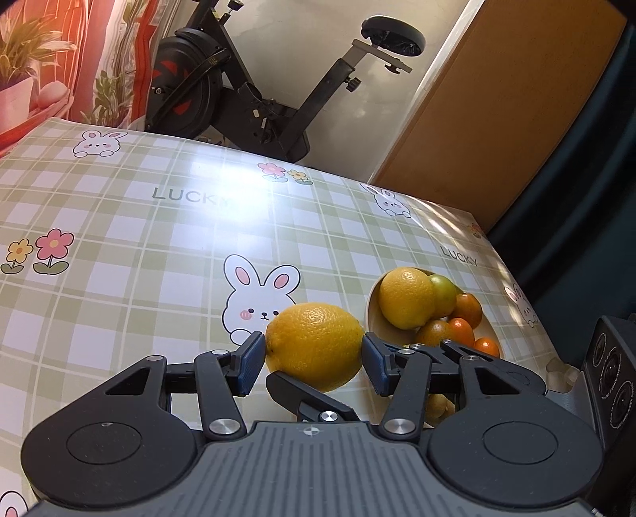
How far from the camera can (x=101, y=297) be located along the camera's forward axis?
186mm

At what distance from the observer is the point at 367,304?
0.25 metres

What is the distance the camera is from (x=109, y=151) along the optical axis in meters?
0.29

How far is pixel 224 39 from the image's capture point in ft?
2.50

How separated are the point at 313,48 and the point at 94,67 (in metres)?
0.87

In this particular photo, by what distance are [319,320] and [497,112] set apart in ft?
1.99

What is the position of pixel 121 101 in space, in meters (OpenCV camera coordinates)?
(-0.595, -0.523, 0.681)

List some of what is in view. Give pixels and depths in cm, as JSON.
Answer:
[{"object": "fruit bowl", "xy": [373, 313], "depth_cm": 26.5}, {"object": "table", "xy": [119, 247], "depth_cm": 22.0}]

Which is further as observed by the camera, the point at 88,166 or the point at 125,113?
the point at 125,113

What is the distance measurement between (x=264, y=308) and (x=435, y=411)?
0.534 feet

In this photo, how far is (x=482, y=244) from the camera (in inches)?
20.66

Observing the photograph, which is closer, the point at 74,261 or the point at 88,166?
the point at 74,261

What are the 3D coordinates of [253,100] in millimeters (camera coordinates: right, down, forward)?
(-161, -466, 717)

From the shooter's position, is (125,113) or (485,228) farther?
(125,113)

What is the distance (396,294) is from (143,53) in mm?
1057

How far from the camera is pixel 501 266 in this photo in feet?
1.63

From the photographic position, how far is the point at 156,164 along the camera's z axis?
0.31m

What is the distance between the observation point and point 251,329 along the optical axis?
226mm
